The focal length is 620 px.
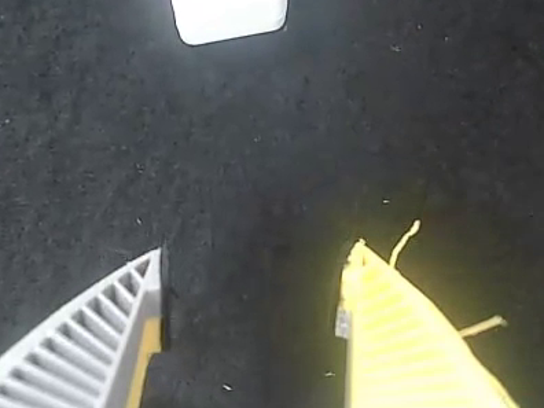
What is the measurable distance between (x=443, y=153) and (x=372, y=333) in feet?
0.276

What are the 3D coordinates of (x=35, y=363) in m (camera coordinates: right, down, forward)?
(-0.034, 0.023, 0.087)

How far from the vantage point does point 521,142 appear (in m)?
0.177

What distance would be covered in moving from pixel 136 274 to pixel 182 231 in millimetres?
56

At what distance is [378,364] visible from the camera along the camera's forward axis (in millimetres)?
97

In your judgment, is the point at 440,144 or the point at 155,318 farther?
the point at 440,144

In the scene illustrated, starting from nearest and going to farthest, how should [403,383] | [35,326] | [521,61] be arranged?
[403,383], [35,326], [521,61]

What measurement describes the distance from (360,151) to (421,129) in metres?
0.018

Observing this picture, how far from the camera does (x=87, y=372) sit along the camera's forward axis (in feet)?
0.283

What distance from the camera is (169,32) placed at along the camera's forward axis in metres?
0.172

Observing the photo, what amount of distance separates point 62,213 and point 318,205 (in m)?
0.068

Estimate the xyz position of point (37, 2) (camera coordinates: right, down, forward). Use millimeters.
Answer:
(-66, -57, 172)

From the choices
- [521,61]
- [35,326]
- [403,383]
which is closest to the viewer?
[403,383]

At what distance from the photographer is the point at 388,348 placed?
10.0 cm

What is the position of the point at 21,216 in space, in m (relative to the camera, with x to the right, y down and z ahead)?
(-0.066, 0.003, 0.161)

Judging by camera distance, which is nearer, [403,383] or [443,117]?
[403,383]

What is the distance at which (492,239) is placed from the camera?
0.559 ft

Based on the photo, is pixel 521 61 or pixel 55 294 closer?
pixel 55 294

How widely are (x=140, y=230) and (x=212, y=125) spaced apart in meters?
0.034

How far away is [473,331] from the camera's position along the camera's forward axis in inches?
6.40

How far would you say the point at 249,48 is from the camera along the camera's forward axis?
173mm

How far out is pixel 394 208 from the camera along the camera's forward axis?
0.554 ft

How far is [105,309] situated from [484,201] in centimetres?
11.3
